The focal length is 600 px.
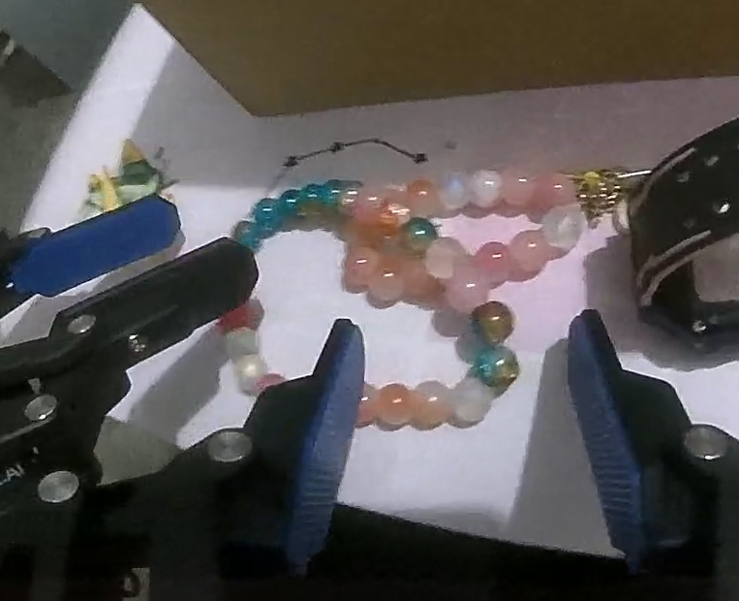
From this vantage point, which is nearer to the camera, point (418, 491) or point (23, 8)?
point (418, 491)

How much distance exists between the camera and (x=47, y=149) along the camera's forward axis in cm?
134.1

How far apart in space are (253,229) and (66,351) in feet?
0.283

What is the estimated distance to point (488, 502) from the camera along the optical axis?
0.130 meters

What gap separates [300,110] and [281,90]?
0.51 inches

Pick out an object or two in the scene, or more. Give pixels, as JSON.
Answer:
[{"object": "bracelets", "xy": [428, 265]}]

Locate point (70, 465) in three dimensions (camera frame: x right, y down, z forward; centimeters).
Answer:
(-5.6, 3.2, 9.8)

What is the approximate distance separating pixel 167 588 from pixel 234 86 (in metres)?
0.170

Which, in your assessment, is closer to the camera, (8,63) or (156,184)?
(156,184)

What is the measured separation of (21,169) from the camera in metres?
1.391

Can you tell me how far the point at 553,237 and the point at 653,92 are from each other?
0.050 m

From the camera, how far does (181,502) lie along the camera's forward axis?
7.3 centimetres

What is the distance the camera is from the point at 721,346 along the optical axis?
106mm

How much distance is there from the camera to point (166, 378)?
189 mm

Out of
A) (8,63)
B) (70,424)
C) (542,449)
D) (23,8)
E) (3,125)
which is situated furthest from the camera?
(8,63)

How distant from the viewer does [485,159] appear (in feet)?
0.518

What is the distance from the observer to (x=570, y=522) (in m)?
0.119

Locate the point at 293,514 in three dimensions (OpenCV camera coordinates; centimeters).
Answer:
(-1.1, 2.8, 7.5)
